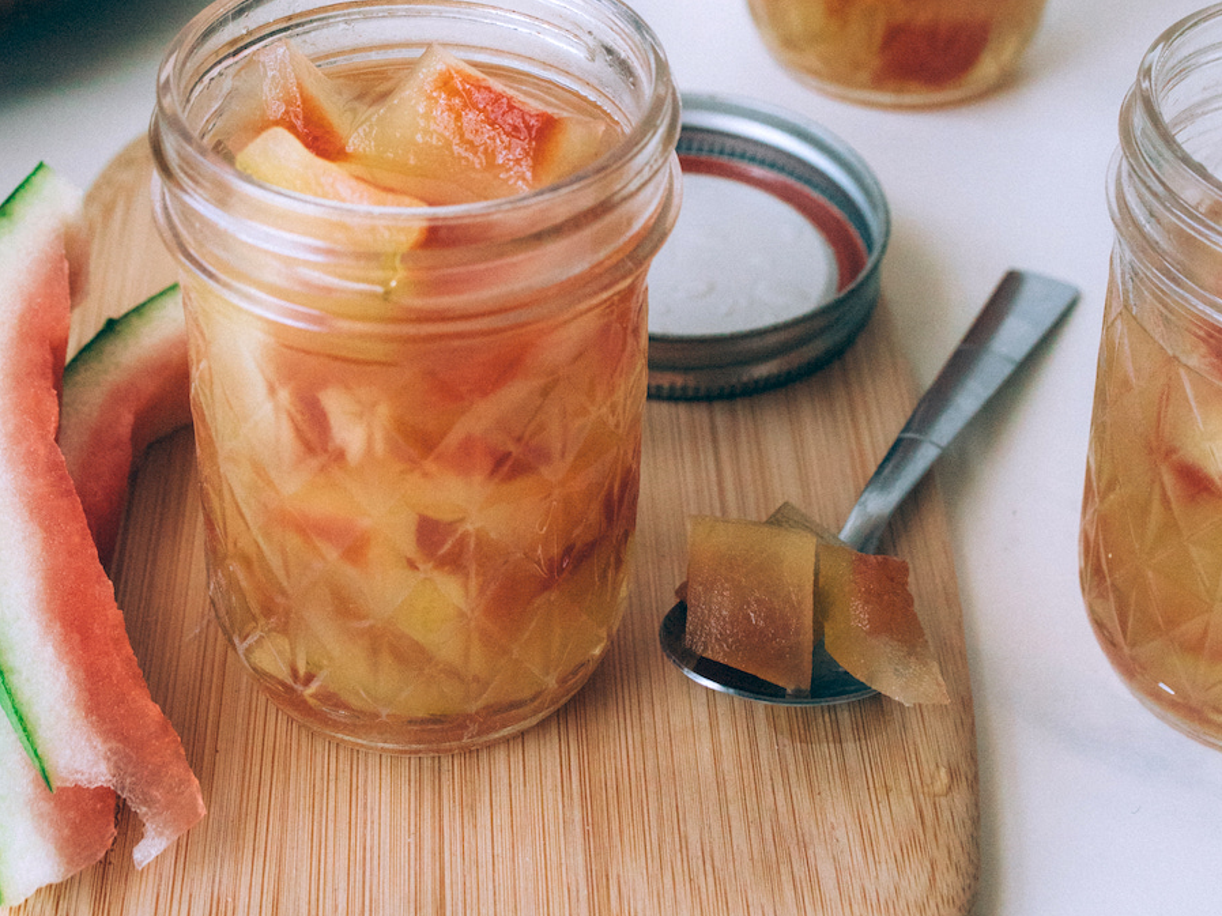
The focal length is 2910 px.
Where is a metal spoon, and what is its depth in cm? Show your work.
Location: (905, 471)
Edge pixels: (734, 692), (1051, 279)
Size in pixels = sqrt((1051 - 734)**2 + (692 - 279)**2) = 521 px
Physical size ~ 8.7 cm
Distance = focal length * physical size / size in pixels = 2910 * 8.7 / 521 = 48.6 cm
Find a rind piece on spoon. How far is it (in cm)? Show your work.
Location: (868, 615)
Edge pixels: (789, 505), (930, 701)
Size in pixels = sqrt((930 - 789)**2 + (701 - 505)**2) = 241 px
Physical size ~ 3.5 cm
Distance = focal length * physical size / size in pixels = 2910 * 3.5 / 241 = 42.3 cm
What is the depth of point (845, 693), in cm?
43.3
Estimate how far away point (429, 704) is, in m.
0.42
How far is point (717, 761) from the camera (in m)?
0.43
